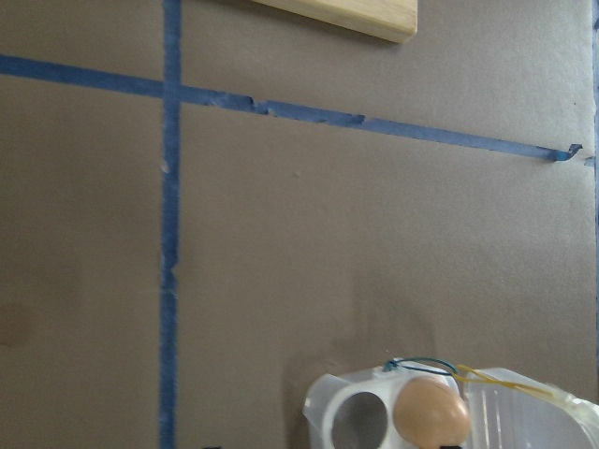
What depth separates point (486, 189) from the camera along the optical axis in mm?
359

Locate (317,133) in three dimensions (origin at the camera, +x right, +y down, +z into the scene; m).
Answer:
(0.012, -0.064, 0.295)

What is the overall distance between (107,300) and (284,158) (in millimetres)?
136

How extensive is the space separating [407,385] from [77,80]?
26.5cm

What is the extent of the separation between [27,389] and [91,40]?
189 millimetres

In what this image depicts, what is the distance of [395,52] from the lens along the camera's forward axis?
324mm

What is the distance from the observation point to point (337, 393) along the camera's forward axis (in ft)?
0.871

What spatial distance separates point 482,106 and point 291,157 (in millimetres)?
180

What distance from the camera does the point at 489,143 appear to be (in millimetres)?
361

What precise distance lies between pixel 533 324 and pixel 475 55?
0.233 meters

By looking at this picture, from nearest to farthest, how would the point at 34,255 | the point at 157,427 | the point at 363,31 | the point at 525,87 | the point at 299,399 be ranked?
the point at 34,255 < the point at 157,427 < the point at 299,399 < the point at 363,31 < the point at 525,87

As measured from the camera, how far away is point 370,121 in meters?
0.313

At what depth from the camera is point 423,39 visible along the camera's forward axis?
336 mm

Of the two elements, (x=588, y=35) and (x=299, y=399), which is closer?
(x=299, y=399)

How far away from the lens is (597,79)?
425 mm

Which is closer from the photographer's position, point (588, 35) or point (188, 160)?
point (188, 160)

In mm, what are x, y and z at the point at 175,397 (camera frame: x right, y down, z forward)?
(-72, 98, 251)

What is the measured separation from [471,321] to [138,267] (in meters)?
0.255

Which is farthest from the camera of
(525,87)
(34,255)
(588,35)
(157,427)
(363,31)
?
(588,35)

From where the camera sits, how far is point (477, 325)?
0.350m

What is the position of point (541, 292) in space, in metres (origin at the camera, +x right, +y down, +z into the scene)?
(0.212, 0.057, 0.382)

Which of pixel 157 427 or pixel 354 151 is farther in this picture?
pixel 354 151

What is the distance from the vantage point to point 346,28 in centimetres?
30.4
